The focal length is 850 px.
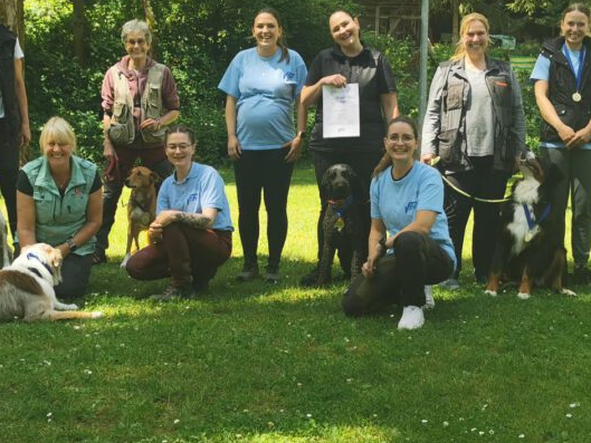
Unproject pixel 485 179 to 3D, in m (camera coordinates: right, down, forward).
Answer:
(1.40, -0.31, 6.25)

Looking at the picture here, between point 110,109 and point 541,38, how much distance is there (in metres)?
29.3

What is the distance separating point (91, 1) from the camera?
66.0 ft

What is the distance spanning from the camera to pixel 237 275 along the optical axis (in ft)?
22.6

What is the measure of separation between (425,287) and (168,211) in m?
1.84

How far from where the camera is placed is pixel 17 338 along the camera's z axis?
16.3 feet

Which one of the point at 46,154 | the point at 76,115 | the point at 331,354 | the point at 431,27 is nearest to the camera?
the point at 331,354

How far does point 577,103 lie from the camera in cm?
634

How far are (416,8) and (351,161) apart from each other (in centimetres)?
2717

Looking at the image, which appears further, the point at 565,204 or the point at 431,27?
the point at 431,27

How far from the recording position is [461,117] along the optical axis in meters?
6.16

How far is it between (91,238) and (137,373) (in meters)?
1.95

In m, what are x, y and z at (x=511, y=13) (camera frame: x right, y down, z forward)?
(7.17, -6.90, 28.38)

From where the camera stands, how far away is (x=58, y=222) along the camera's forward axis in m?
6.02

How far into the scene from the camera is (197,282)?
6153mm

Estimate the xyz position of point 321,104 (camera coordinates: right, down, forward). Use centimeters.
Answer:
(19, -88, 638)

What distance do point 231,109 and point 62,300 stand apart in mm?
1922

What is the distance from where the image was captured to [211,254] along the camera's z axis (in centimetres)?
599

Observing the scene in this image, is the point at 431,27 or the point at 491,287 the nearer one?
the point at 491,287

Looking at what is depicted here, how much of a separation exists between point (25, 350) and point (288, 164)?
2.52 metres

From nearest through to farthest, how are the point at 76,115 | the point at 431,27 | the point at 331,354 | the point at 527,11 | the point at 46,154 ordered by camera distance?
the point at 331,354, the point at 46,154, the point at 76,115, the point at 527,11, the point at 431,27

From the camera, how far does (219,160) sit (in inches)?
698

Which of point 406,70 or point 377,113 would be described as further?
point 406,70
